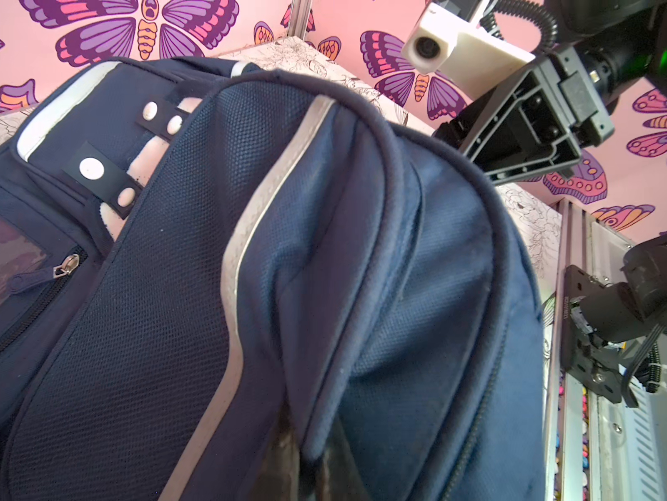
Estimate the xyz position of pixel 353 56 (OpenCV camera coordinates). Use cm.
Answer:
(4.7, -45.4, 70.1)

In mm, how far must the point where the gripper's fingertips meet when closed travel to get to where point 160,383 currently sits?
65

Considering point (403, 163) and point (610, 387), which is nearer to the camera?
point (403, 163)

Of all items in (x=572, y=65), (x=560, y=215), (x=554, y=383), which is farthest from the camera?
(x=560, y=215)

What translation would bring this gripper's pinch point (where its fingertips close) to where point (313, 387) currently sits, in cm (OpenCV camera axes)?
(0.5, -1.7, -2.4)

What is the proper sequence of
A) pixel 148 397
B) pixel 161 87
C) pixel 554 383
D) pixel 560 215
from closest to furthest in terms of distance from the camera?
pixel 148 397 → pixel 161 87 → pixel 554 383 → pixel 560 215

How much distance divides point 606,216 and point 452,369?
0.776m

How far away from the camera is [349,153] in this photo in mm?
88

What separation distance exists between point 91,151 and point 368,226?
0.220 meters

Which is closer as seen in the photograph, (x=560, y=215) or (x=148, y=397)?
(x=148, y=397)

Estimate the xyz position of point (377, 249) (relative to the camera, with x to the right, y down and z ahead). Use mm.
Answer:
(11, 0, 74)

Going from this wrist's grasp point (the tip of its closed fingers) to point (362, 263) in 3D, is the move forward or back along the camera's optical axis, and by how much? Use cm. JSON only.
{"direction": "back", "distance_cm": 2.1}

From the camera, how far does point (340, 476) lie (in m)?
0.059

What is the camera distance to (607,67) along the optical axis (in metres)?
0.222

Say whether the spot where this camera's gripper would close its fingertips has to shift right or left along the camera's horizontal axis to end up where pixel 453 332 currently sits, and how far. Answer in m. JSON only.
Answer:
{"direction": "right", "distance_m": 0.043}

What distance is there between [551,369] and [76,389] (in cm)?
48.0

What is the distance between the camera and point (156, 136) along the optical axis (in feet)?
0.650

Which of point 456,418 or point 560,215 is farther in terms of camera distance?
point 560,215

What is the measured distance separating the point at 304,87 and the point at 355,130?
0.093ft

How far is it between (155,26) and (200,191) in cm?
51.1

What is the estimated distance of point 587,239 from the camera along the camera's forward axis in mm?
586

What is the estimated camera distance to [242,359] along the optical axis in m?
0.104

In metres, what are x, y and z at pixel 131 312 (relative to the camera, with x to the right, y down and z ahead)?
(-0.092, 0.026, 0.120)

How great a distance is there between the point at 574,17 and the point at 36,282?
1.358 ft

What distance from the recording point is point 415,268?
81mm

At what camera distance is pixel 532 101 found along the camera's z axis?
0.187m

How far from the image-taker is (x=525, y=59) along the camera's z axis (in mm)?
201
